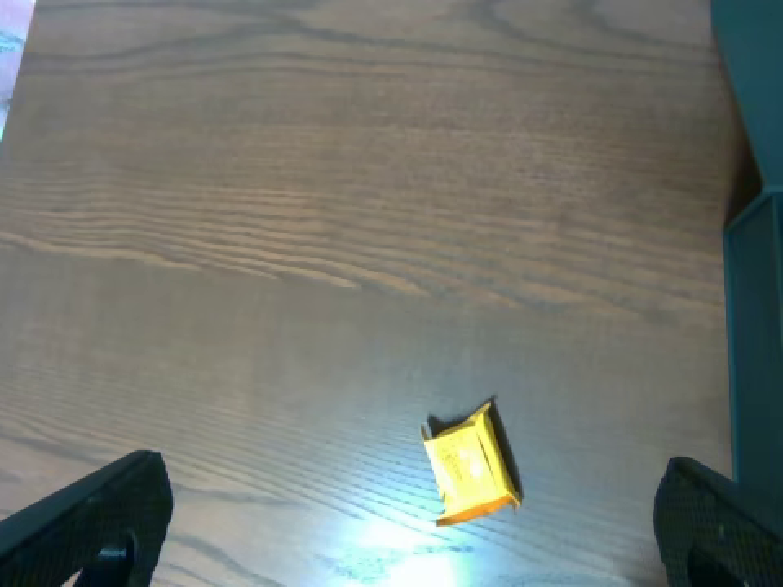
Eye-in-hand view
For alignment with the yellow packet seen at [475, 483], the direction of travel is right.
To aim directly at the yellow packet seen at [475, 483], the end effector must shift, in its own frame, down.
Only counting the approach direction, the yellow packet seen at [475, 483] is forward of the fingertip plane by 0.20 m.
